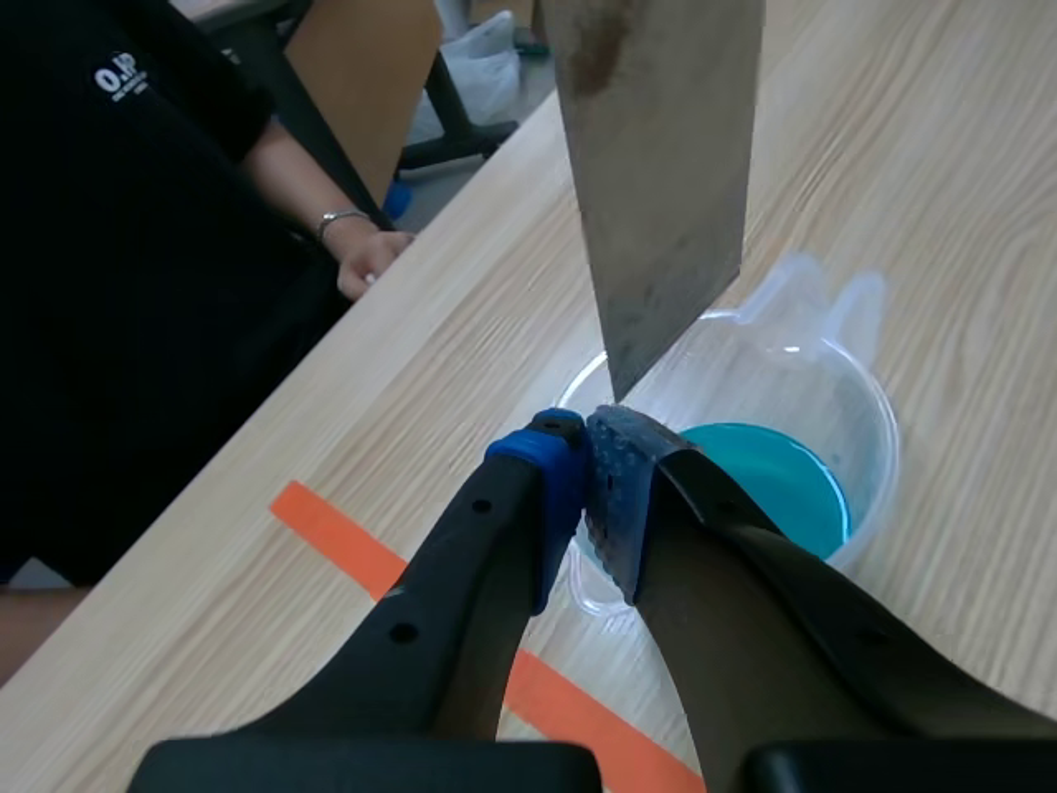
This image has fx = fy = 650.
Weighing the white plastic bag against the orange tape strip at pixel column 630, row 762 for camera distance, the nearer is the orange tape strip.
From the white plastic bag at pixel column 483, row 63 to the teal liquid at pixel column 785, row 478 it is 187 cm.
